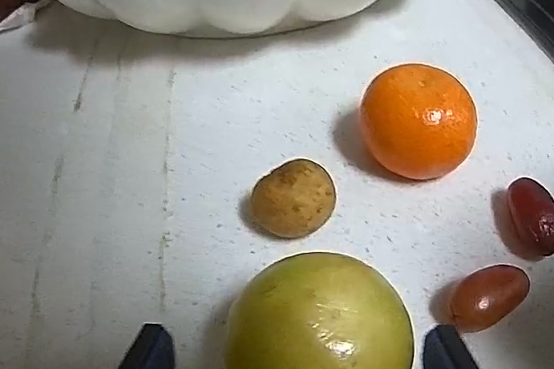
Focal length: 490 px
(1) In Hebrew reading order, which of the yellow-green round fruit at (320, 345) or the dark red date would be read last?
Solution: The yellow-green round fruit.
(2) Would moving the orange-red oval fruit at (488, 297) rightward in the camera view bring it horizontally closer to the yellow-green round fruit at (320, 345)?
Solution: No.
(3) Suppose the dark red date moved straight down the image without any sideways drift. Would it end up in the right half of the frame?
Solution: Yes.
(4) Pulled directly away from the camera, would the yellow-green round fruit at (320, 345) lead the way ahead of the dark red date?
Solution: No.
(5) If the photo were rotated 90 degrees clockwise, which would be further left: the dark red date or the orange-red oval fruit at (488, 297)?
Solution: The orange-red oval fruit.
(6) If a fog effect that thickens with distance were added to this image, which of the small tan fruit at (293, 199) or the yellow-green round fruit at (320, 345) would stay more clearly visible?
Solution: The yellow-green round fruit.
